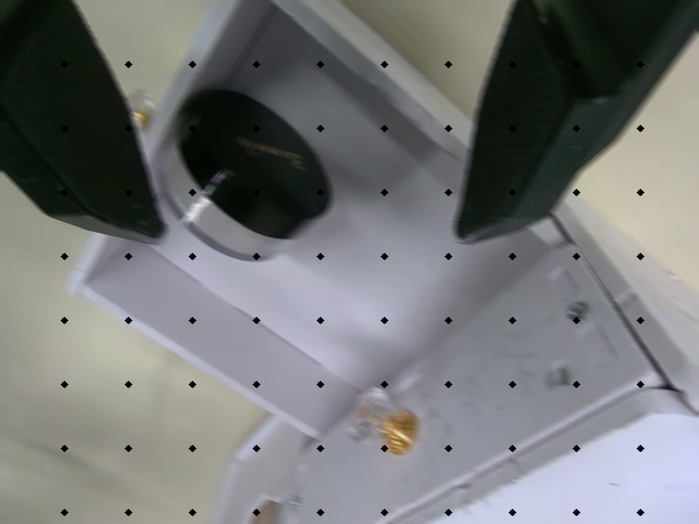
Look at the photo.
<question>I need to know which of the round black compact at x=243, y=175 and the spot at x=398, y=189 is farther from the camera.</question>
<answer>the spot at x=398, y=189</answer>
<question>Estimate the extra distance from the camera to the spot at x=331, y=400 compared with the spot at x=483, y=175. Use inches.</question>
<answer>5.4 inches</answer>
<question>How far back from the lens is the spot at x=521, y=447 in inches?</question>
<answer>4.1 inches</answer>
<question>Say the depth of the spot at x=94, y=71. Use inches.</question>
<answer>2.9 inches</answer>
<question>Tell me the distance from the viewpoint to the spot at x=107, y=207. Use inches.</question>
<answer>3.1 inches</answer>
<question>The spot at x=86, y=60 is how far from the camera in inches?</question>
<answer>2.8 inches</answer>
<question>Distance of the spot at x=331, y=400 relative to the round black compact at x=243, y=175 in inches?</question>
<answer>5.3 inches</answer>
